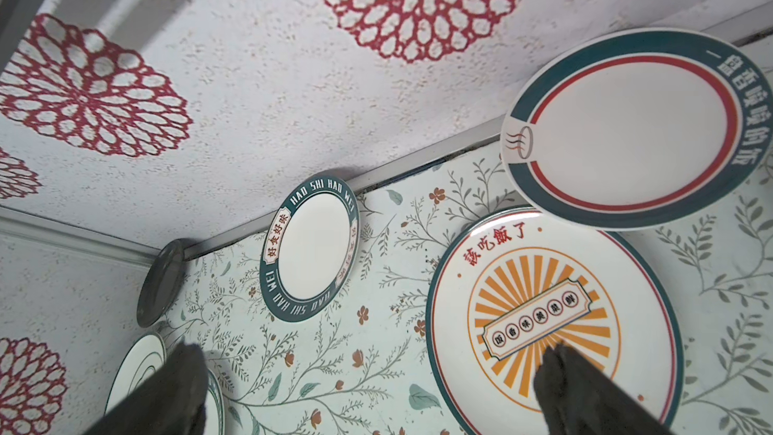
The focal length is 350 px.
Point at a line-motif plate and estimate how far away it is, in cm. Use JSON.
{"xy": [535, 283], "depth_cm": 29.3}
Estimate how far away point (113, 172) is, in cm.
49.2
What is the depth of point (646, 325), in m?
0.23
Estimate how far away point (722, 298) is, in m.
0.23
